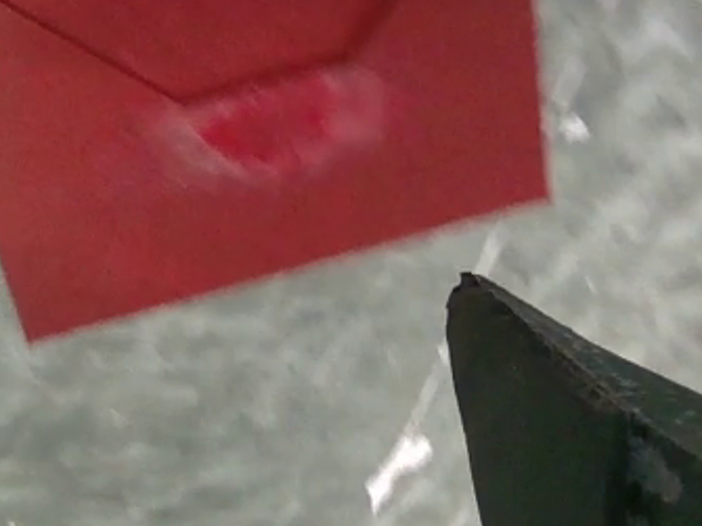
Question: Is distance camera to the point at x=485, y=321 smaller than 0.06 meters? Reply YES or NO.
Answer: NO.

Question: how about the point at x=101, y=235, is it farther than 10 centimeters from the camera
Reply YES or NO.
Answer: YES.

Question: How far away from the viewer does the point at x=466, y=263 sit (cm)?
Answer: Approximately 30.1 centimeters.

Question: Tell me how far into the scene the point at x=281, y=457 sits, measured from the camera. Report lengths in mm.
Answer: I'd say 312 millimeters.

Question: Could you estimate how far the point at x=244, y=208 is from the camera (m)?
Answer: Maybe 0.261 meters.

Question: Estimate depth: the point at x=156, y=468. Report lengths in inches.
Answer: Approximately 11.7 inches.

